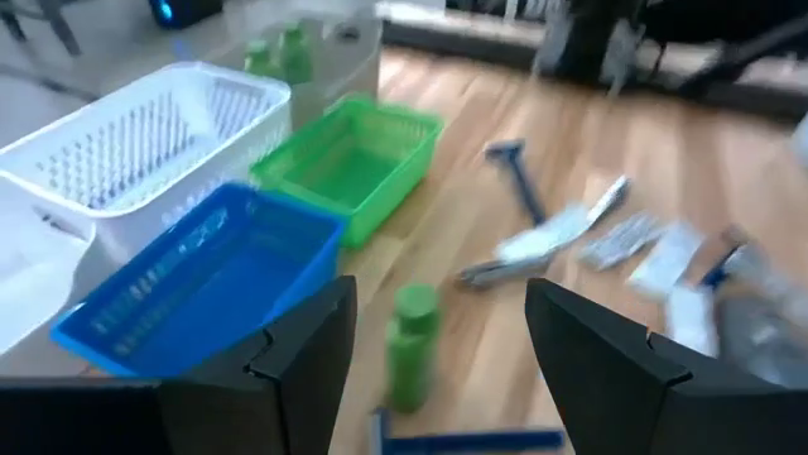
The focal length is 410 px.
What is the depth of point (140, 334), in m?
0.28
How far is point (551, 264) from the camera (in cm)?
34.0
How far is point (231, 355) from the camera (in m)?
0.07
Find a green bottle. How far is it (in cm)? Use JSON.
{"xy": [413, 324], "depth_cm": 19.4}
